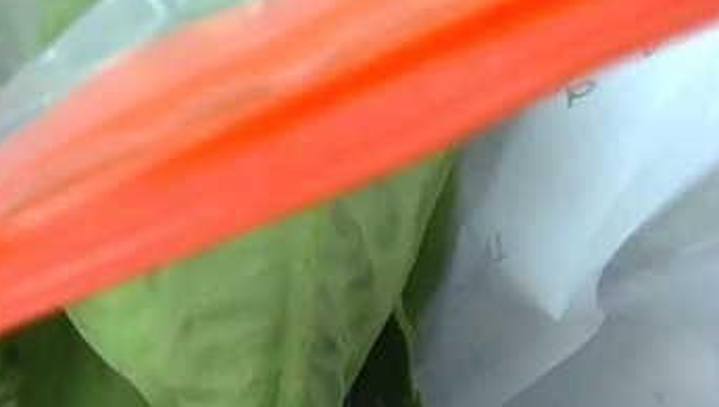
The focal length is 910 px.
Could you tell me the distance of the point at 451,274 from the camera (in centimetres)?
14.9

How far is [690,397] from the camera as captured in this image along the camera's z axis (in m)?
0.128

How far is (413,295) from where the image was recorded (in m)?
0.152

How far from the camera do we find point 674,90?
4.97 inches

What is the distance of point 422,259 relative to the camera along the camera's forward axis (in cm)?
15.2

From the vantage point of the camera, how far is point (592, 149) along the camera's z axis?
0.133 metres

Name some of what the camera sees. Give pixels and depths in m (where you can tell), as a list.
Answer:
- red-orange zip strip (434, 67)
- green leaf (269, 316): 0.113 m

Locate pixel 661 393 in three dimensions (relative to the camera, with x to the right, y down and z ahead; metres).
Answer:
(0.044, 0.028, 0.130)

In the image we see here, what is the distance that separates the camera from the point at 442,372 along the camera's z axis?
0.152m

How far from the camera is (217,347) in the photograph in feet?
0.366

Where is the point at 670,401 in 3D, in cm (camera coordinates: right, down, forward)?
(4.5, 2.9, 13.0)

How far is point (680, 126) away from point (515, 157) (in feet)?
0.082
